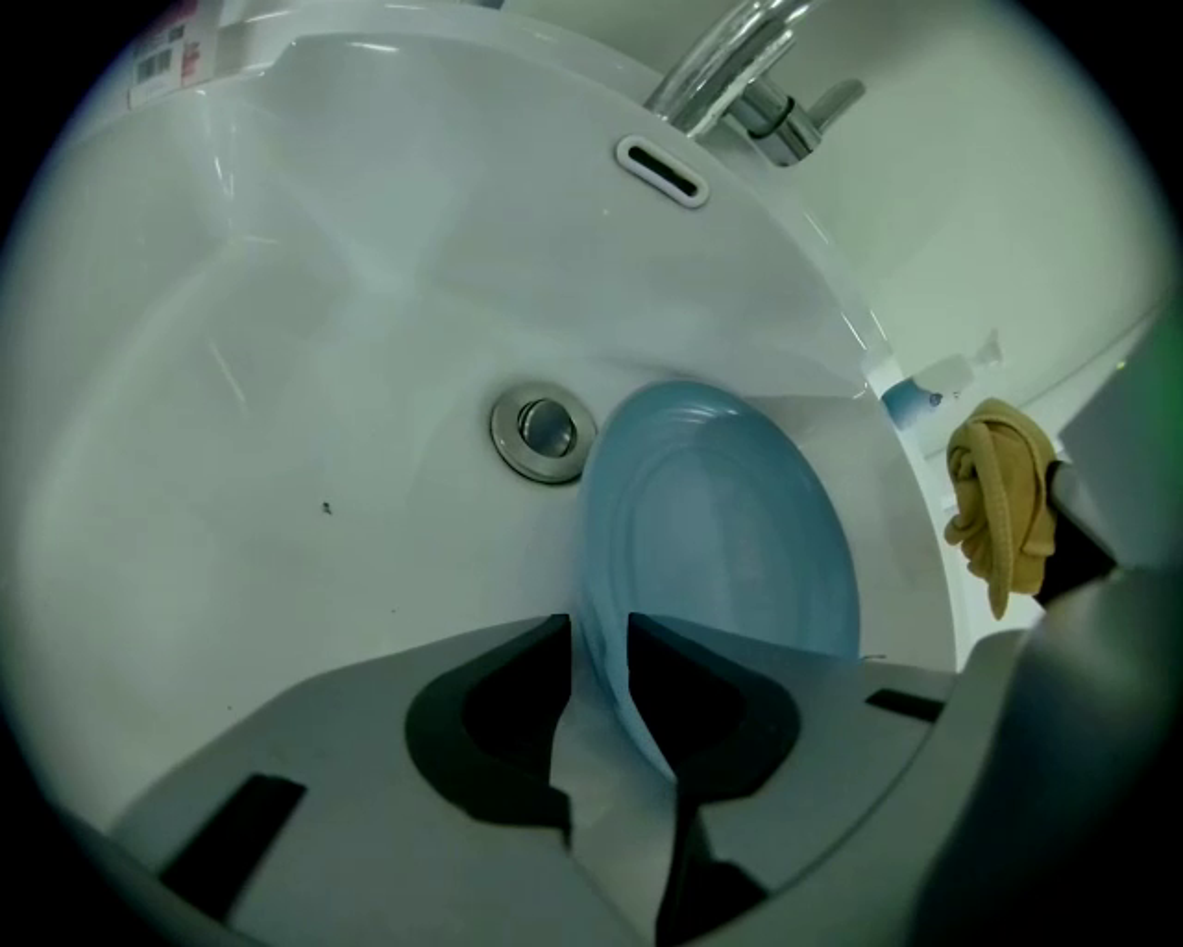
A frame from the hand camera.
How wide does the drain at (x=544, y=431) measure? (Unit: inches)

2.1

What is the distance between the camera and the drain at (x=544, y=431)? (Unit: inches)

5.7

